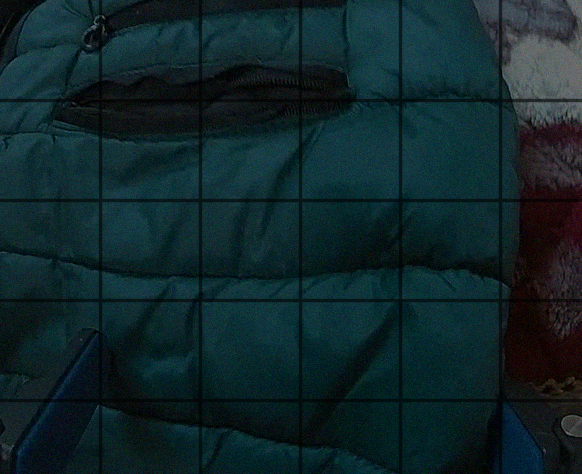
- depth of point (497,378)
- approximately 0.085 m
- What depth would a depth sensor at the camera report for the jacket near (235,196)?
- approximately 0.113 m
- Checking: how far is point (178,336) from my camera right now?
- approximately 0.108 m
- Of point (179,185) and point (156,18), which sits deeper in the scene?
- point (156,18)
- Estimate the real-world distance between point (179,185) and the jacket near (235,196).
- approximately 0.018 m
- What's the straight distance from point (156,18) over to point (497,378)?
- approximately 0.166 m
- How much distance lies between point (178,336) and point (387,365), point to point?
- approximately 0.053 m
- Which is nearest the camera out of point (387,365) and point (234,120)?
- point (387,365)
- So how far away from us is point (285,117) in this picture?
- approximately 0.119 m
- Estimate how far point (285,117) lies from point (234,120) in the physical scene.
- approximately 0.015 m
